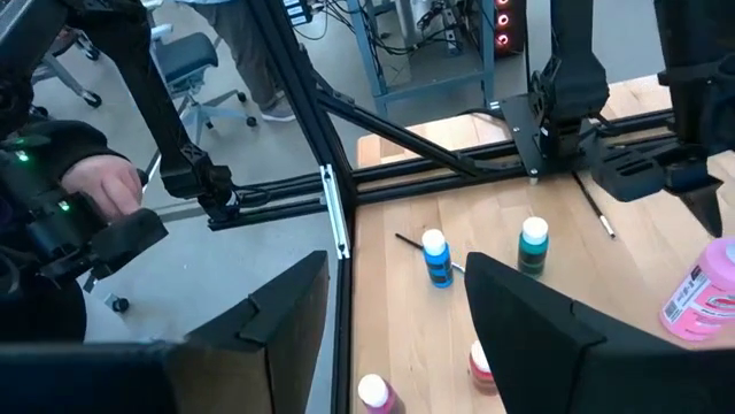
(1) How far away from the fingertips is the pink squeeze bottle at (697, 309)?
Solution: 42.0 cm
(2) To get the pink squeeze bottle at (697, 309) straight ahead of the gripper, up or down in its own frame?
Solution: down
